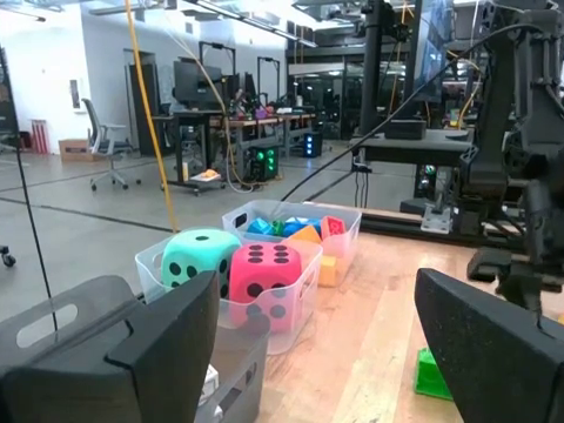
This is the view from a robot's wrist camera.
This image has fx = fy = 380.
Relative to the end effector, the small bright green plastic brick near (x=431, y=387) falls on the right.
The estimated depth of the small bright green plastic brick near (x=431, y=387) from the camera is 34.9 centimetres.
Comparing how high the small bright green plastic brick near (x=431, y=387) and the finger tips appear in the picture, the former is lower.
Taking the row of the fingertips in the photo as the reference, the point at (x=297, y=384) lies below it.
